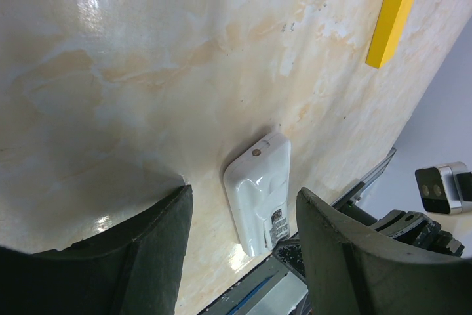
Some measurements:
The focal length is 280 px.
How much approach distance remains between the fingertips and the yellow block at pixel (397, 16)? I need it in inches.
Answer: ~5.1 in
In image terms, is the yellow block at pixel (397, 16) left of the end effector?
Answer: nope
